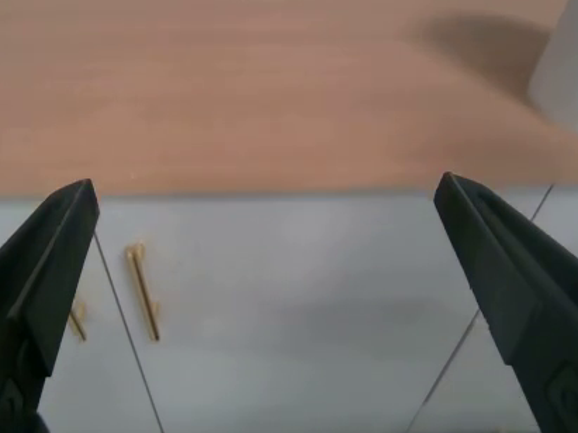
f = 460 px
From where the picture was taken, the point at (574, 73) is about 39.6 cm away.
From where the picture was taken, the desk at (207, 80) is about 46.6 cm away.
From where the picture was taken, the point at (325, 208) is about 38.1 cm away.
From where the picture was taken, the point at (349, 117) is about 43.0 cm away.
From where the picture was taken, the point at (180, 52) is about 51.4 cm away.
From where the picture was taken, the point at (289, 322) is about 52.3 cm away.
